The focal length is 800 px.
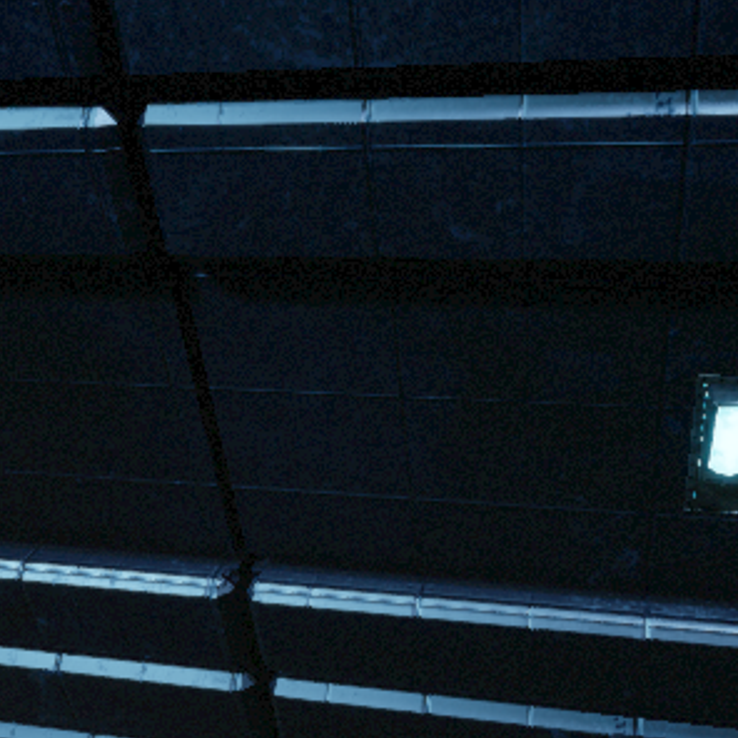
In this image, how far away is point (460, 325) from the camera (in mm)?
4455

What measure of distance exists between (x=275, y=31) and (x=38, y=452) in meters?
3.45

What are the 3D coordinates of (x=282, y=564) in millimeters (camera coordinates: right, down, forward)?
(-586, 1418, 5800)

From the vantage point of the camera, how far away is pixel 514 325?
436cm

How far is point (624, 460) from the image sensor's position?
455 centimetres

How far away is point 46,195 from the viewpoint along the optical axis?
456 cm

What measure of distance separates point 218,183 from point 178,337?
1161mm

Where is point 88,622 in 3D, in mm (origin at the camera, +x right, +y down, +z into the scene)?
(-2057, 1908, 6189)

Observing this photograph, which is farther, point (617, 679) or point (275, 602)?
point (275, 602)

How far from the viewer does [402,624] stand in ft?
17.6

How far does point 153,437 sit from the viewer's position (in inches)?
215

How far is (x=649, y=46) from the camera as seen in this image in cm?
337

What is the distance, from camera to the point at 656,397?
4.32 m

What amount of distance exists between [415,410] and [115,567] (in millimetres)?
2708

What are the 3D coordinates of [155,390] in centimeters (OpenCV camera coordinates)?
(-132, 15, 526)

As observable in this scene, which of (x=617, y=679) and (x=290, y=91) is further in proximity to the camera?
(x=617, y=679)

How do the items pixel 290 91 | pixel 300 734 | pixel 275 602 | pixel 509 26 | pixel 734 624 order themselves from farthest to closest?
1. pixel 300 734
2. pixel 275 602
3. pixel 734 624
4. pixel 290 91
5. pixel 509 26

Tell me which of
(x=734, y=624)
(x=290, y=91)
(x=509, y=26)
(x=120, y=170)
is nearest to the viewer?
(x=509, y=26)

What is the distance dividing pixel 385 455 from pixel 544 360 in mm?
1218

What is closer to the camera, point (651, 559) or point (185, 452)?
point (651, 559)

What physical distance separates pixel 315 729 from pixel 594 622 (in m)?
2.45

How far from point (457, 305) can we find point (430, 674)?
107 inches

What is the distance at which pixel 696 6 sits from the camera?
3251 mm
